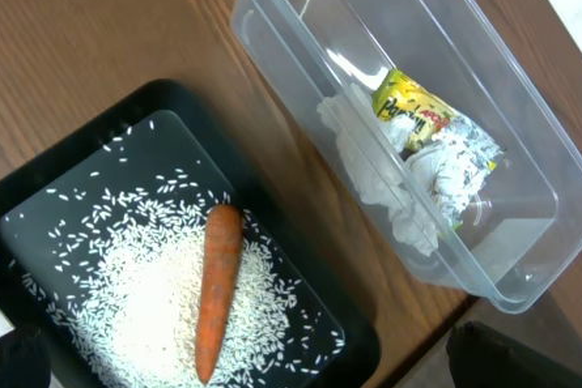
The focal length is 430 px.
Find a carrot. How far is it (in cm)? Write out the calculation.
Position in the image: (224, 226)
Endpoints: (211, 376), (226, 205)
Size in the image = √((226 - 211)² + (376 - 205)²) = 172 px
True size ≈ 12.6 cm
Depth = focal length · true size / size in the image = 430 · 12.6 / 172 = 31.5 cm
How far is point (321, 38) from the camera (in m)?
0.382
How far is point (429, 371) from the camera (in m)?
0.368
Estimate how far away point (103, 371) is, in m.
0.306
